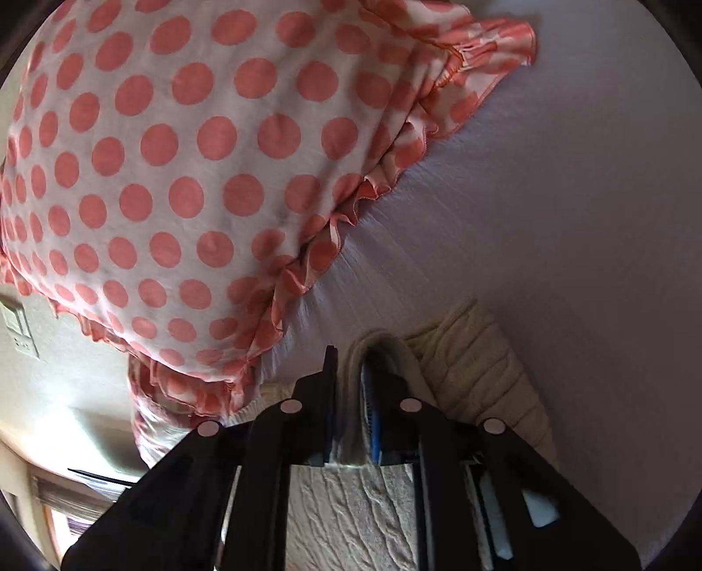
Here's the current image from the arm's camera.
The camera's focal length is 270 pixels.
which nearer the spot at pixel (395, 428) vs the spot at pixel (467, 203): the spot at pixel (395, 428)
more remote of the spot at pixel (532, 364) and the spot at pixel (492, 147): the spot at pixel (492, 147)
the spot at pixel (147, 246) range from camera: 164 mm
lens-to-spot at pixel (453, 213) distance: 123 mm
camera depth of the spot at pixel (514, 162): 100 mm
